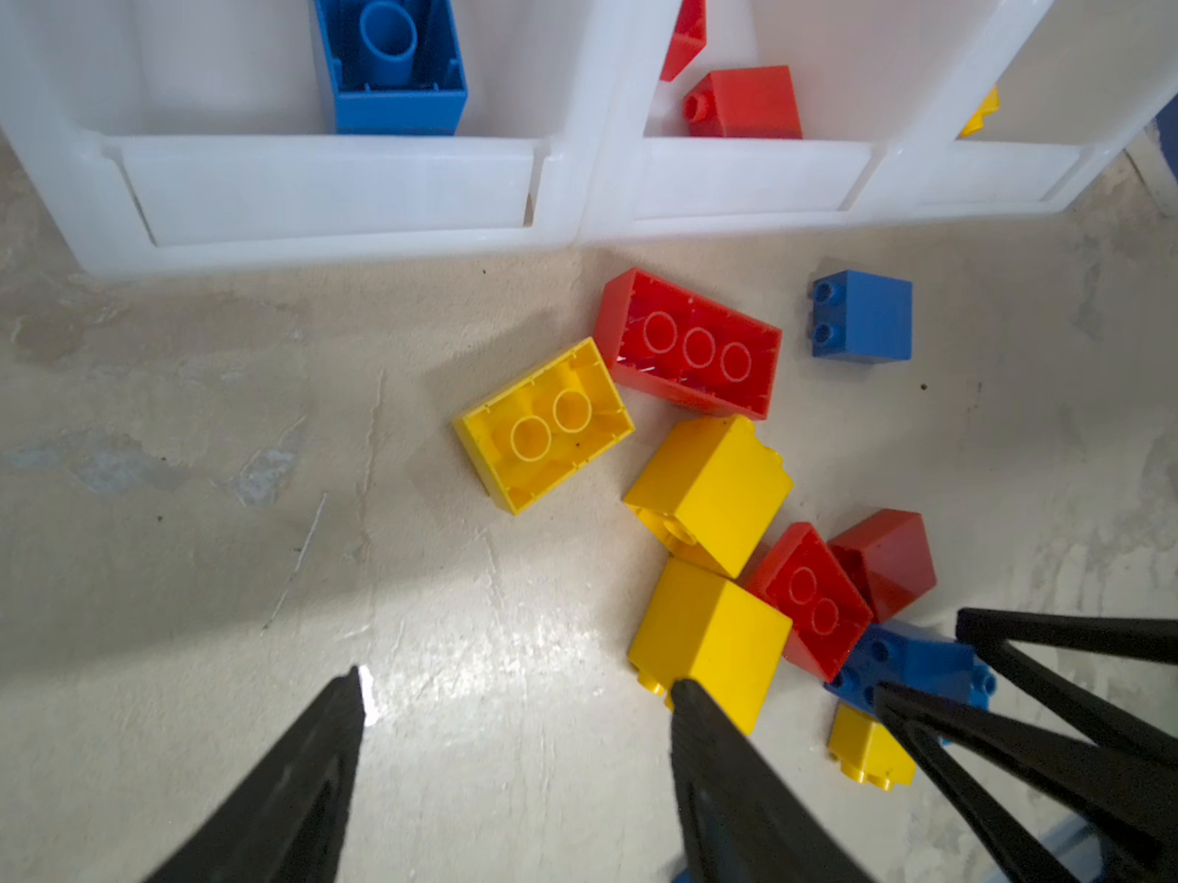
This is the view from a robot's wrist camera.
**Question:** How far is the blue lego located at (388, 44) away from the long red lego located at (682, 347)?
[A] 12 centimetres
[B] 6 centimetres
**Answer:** A

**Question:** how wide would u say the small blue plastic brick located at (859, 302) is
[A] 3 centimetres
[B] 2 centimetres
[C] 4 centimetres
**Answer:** C

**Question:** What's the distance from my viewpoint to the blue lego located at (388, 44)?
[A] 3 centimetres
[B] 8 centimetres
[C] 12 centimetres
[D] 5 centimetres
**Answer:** C

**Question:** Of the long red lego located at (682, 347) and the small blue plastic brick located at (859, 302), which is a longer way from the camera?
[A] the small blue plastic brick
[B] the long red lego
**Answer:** A

